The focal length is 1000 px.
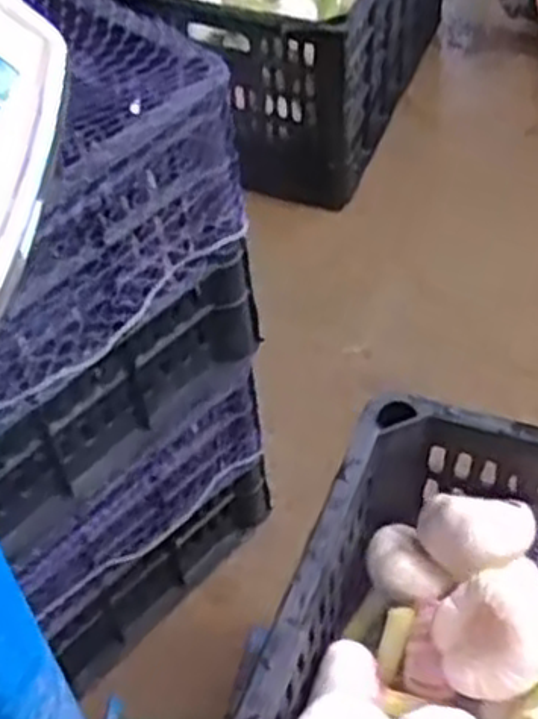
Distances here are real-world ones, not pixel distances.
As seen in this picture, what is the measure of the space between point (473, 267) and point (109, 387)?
63.0 centimetres

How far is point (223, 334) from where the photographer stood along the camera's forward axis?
0.737m

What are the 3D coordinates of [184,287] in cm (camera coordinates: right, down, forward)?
(-5.3, -4.4, 65.2)

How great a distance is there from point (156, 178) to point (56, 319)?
97mm

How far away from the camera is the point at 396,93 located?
141.1cm

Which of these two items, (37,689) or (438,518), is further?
(438,518)

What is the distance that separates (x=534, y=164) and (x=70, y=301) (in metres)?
0.863

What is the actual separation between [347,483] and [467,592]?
95 mm

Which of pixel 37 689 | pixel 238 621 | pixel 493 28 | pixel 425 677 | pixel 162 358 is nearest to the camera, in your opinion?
pixel 37 689

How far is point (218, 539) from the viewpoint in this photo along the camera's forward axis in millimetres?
915

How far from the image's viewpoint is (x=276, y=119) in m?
1.225

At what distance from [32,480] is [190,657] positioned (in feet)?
1.134

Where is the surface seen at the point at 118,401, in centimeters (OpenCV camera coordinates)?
(-10.3, 3.0, 70.3)

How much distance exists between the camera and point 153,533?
2.636 feet

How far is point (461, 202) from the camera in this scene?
1.250 meters

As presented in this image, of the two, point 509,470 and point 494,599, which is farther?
point 509,470

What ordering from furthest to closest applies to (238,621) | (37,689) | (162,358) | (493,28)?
(493,28)
(238,621)
(162,358)
(37,689)

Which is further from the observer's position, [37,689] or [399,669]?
[399,669]

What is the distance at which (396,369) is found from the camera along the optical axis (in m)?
1.113

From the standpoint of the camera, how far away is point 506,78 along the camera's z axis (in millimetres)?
1459

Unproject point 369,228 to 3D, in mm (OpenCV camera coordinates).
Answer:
(125, -159, 1258)

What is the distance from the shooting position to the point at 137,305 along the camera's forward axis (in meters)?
0.624
